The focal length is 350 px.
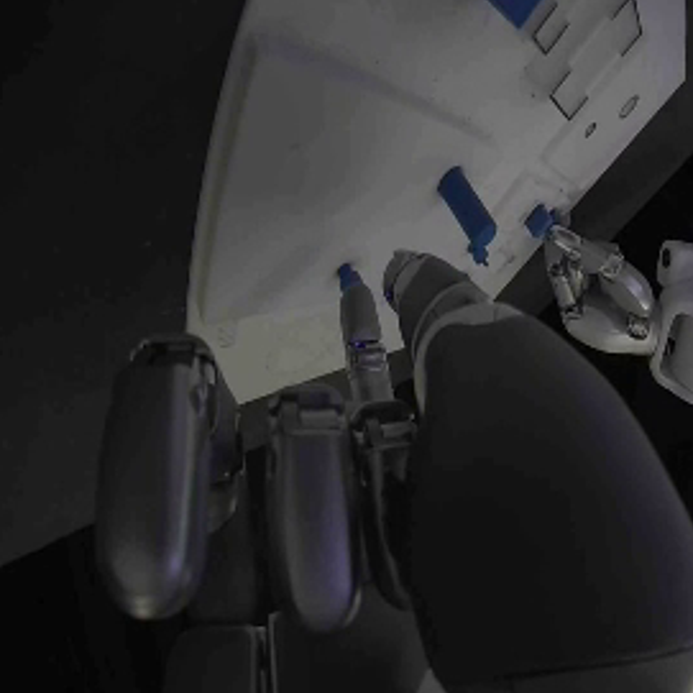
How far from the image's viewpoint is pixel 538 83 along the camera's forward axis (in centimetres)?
14.6

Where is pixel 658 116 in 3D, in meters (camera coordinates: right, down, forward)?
(0.330, -0.222, 0.244)

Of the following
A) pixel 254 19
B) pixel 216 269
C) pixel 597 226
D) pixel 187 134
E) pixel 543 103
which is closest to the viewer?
pixel 254 19

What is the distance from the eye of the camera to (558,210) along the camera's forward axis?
0.988 feet

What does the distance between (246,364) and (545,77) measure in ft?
0.748

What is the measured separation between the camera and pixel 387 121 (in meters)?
0.129

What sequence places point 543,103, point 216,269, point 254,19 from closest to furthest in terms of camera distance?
point 254,19, point 216,269, point 543,103

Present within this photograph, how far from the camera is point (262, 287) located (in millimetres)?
164

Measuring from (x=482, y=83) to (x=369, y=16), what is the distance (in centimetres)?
7.5

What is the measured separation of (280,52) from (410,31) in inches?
2.13

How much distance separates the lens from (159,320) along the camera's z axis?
6.72 inches

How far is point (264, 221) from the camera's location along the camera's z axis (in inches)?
5.37

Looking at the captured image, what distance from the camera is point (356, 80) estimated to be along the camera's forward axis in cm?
11.2

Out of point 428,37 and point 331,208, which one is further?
point 331,208

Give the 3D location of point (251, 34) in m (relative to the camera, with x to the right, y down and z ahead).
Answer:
(-0.035, -0.078, 0.094)

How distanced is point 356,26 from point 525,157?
165 mm

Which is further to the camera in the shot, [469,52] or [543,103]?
[543,103]

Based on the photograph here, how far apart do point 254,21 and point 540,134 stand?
0.197 metres

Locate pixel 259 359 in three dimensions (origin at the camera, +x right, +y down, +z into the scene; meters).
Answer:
(-0.060, 0.007, 0.237)

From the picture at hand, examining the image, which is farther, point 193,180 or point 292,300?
point 292,300

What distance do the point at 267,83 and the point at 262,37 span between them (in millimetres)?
15

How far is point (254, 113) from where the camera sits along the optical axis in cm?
10.2

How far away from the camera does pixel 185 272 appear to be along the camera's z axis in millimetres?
160
